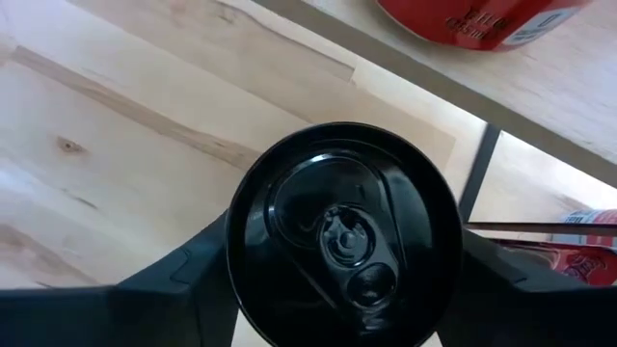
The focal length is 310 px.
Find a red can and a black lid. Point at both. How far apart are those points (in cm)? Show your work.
Red can: pixel (474, 24), depth ≈ 7.2 cm
Black lid: pixel (343, 223), depth ≈ 7.0 cm
Offset in the image plane ≈ 5.5 cm
Depth offset = 7.2 − 7.0 = 0.2 cm
Total distance = √(offset in the image plane² + depth offset²) = √(5.5² + 0.2²) = 5.5 cm
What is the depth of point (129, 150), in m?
0.216
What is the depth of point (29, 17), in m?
0.223
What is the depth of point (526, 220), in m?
0.240
